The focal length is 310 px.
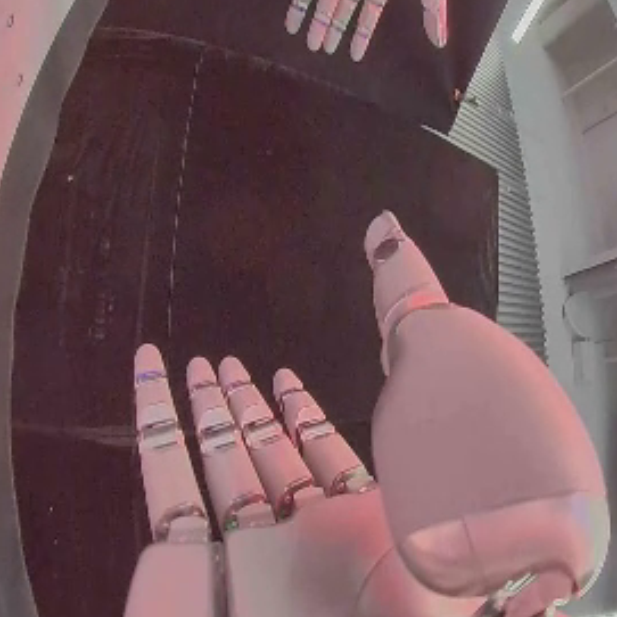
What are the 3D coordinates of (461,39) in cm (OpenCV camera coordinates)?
(52.7, -82.9, 88.6)

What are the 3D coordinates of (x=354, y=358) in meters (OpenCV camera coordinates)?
(0.130, 0.116, 0.875)

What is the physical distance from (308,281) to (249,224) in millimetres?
199

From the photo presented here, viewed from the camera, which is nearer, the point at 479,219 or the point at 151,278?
the point at 151,278

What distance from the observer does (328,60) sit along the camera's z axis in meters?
0.84

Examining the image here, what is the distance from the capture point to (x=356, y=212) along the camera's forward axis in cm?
88.9

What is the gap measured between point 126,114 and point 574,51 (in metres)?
3.10

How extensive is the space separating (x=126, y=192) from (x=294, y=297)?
488mm

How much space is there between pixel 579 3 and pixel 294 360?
10.117 feet

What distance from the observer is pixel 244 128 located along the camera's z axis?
2.602 ft

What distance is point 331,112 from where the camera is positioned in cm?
87.4

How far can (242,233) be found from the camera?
0.79 m

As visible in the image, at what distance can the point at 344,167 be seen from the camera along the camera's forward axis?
2.890 ft

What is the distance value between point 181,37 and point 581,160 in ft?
8.98

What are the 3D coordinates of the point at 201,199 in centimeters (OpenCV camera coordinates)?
(-28.1, -22.0, 76.2)

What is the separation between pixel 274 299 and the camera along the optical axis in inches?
32.02

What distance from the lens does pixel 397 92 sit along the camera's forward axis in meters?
0.96

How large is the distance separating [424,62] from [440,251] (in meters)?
0.57

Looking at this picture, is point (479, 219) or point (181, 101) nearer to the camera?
point (181, 101)

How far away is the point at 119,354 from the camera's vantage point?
2.270 ft
